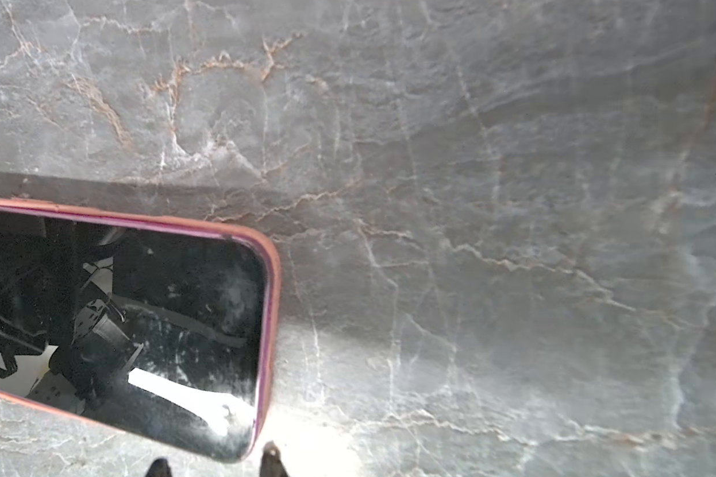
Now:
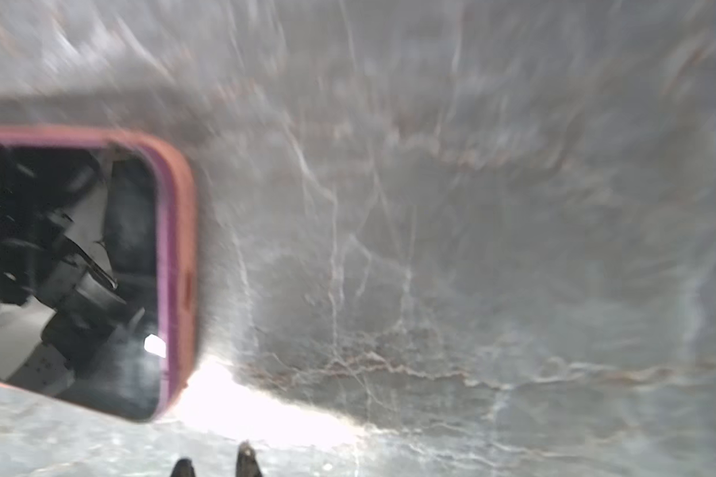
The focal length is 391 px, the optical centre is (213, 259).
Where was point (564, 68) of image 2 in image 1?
[576, 205]
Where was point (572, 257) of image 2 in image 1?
[583, 343]
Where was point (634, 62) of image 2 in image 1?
[627, 206]
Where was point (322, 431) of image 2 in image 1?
[376, 474]
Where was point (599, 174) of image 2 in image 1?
[603, 283]
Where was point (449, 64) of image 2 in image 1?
[490, 194]
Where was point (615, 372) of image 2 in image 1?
[619, 435]
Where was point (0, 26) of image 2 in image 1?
[122, 129]
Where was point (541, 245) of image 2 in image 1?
[560, 333]
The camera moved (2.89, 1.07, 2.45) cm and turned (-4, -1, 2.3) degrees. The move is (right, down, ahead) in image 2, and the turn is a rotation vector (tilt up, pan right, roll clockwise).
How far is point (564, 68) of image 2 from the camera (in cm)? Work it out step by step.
Match in image 1: (576, 205)
Lens distortion: small, but non-square pixels can throw off triangulation
Depth by eye: about 7.7 cm
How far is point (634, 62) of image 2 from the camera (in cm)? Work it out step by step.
Match in image 1: (627, 206)
Lens distortion: small, but non-square pixels can throw off triangulation
Depth by eye: about 7.3 cm
